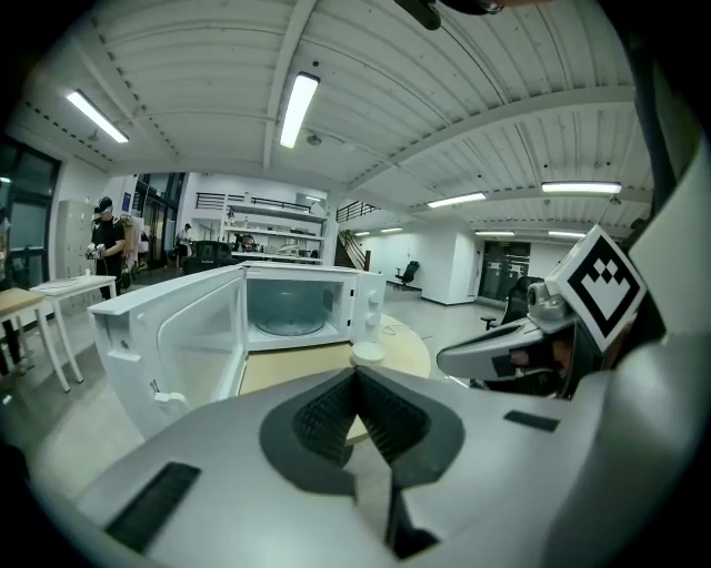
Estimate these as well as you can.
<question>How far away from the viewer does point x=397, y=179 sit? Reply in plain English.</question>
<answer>That's 3.0 m.</answer>
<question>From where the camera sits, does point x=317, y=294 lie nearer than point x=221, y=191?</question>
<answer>yep</answer>
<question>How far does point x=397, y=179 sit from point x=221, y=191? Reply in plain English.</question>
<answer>4.8 m or so.</answer>
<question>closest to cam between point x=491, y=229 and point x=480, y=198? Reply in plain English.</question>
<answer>It looks like point x=480, y=198 is nearer.</answer>
